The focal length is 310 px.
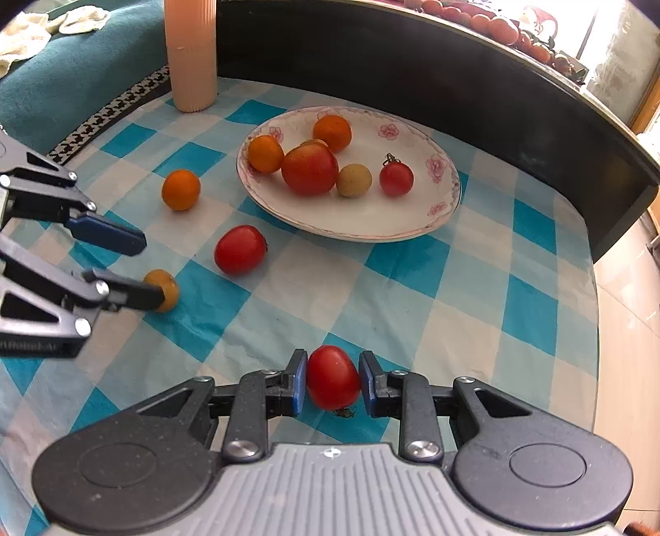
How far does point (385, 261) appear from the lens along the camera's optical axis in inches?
8.83

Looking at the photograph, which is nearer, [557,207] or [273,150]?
[273,150]

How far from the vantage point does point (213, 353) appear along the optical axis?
0.573ft

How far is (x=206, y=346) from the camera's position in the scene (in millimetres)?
176

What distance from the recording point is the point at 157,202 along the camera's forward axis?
0.761 ft

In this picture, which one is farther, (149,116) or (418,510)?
(149,116)

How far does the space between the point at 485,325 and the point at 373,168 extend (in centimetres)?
16.9

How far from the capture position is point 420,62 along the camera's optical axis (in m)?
0.259

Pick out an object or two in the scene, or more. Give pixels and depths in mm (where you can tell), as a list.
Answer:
- dark raised ledge (453, 82): 262 mm
- red tomato (331, 384): 132 mm
- flowered white plate (372, 231)
- ribbed peach-coloured cylinder (192, 52): 240 mm

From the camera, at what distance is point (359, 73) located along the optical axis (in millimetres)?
302

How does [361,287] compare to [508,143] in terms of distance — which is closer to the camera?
[361,287]

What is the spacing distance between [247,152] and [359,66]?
7.58 inches

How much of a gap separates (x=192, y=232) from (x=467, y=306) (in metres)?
0.215

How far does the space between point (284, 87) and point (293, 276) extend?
1.011ft

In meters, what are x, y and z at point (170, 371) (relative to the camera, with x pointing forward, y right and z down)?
(0.164, -0.098, 0.051)

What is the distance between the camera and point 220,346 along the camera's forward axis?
178 mm

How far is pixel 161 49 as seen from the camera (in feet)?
0.894

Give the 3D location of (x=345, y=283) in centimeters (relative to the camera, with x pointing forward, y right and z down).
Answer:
(21.1, 1.0, -0.3)
